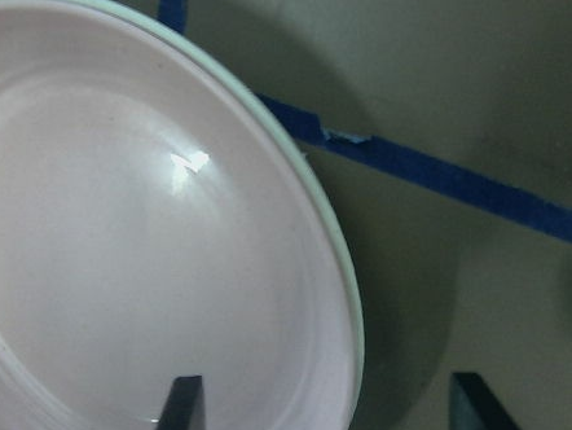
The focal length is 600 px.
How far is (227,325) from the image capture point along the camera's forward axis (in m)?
0.218

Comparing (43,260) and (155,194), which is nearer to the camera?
(155,194)

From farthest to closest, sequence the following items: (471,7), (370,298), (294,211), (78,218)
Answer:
(78,218) → (370,298) → (294,211) → (471,7)

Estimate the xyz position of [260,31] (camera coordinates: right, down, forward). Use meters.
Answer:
(-0.007, -0.054, 0.176)

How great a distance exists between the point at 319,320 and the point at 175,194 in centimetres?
6.4

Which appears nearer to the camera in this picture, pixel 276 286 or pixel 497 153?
pixel 497 153

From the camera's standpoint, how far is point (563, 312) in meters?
0.177

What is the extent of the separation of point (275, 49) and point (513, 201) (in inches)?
3.19

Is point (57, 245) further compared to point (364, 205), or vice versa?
point (57, 245)

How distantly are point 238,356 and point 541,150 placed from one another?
0.413 feet

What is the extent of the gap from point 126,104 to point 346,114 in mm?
72

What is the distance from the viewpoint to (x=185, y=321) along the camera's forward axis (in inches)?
8.87

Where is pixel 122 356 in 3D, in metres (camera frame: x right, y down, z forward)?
(-0.066, 0.057, 0.244)

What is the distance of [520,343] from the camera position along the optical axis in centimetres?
18.6

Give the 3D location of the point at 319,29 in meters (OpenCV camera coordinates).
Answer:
(0.009, -0.053, 0.170)

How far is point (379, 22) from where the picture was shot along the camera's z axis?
0.533 feet

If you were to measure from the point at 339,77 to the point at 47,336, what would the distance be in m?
0.169

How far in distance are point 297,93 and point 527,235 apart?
0.078 meters

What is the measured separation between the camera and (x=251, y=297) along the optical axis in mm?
209

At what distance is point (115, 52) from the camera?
0.579ft

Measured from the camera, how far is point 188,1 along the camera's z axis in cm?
18.1

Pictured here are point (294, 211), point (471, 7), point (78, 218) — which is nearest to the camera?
point (471, 7)

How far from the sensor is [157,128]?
0.634ft
